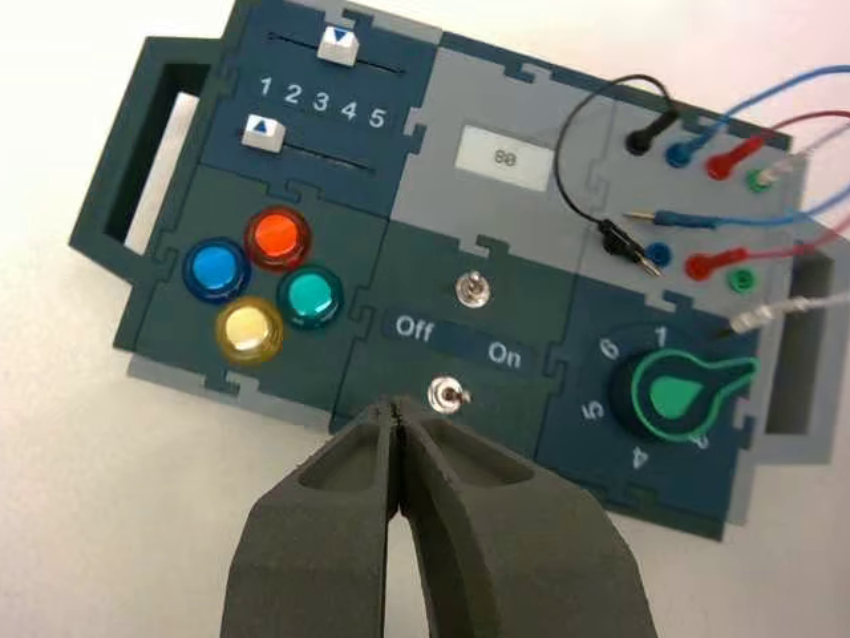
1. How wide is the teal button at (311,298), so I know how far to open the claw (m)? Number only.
0.031
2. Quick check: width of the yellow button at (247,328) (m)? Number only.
0.032
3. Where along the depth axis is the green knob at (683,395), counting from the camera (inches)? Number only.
10.4
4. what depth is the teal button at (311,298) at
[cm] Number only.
27.3
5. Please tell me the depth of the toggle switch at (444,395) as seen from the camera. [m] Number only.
0.278
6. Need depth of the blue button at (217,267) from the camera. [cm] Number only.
27.3
